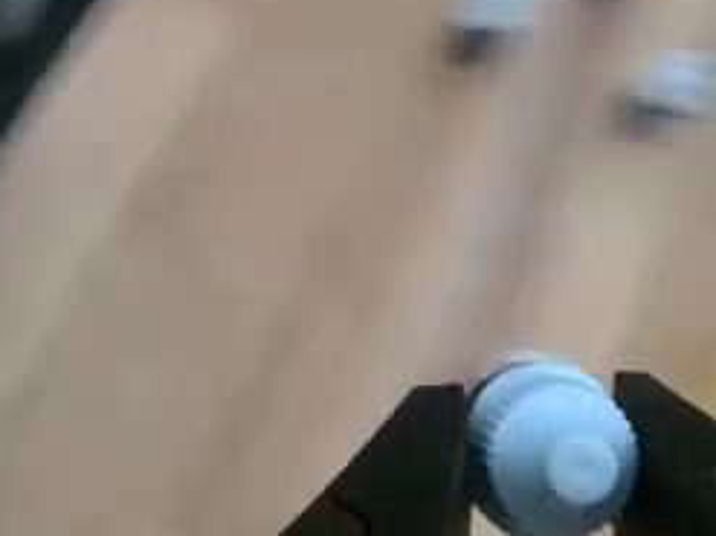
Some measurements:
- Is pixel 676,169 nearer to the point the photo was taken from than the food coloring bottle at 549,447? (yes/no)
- no
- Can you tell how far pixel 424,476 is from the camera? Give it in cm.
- approx. 7.6 centimeters
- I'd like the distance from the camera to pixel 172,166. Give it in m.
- approx. 0.320 meters
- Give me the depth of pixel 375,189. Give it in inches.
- approx. 12.9 inches
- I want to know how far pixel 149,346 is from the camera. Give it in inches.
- approx. 11.8 inches
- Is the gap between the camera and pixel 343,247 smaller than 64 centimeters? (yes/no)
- yes
